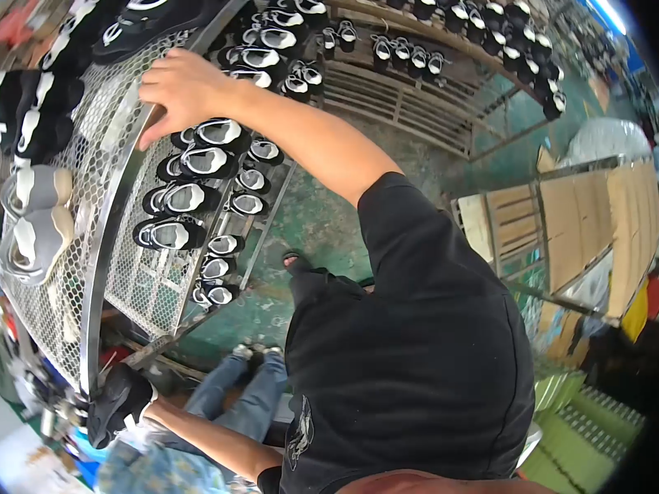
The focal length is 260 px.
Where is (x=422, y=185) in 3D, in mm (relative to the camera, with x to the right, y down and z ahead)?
(595, -382, 1498)

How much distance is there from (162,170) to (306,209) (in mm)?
961

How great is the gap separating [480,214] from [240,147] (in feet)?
4.794

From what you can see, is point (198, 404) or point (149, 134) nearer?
point (149, 134)

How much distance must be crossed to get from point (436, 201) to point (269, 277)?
114.3 cm

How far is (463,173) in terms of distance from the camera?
1504 millimetres

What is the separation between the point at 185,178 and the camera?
521mm

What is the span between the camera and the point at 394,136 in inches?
57.34

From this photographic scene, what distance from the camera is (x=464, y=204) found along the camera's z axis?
139.7 cm

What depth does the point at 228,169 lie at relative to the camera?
560 mm

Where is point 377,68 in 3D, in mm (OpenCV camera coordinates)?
(240, -789, 917)

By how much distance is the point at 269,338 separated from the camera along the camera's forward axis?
149.2cm

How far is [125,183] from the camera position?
23.9cm

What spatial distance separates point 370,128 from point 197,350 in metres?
1.856

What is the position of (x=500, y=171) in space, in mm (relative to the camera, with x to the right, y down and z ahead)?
(1259, -523, 1484)

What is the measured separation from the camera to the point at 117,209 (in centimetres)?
24.3

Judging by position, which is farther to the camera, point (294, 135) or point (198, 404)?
point (198, 404)

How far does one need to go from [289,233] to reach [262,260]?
22.8 cm

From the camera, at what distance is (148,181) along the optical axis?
583mm

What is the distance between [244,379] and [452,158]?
6.031 feet
